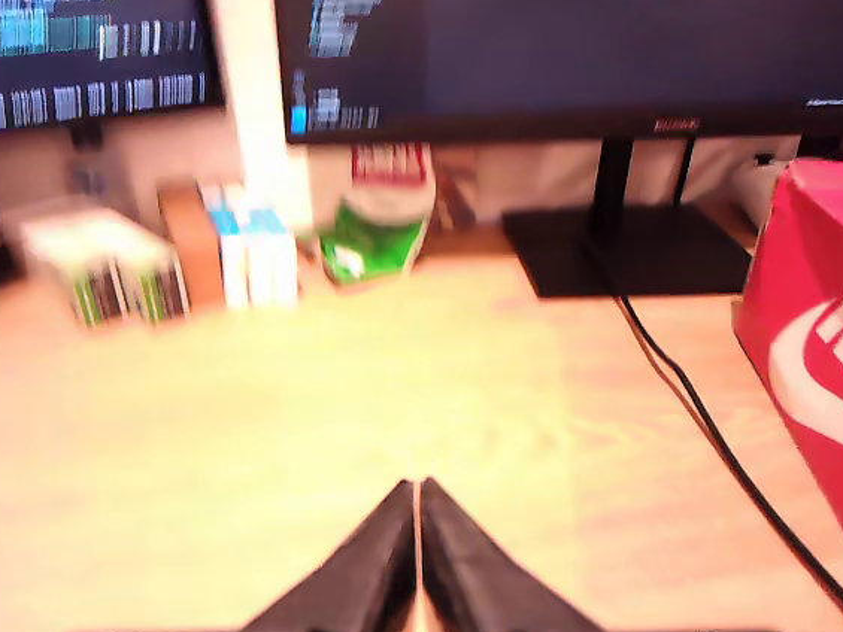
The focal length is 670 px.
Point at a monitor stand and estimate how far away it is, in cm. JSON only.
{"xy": [667, 249], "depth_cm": 56.5}
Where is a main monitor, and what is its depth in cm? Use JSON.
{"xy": [616, 66], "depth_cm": 46.6}
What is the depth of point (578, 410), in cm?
38.9
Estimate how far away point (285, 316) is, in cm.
49.9
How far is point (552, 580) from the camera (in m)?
0.286
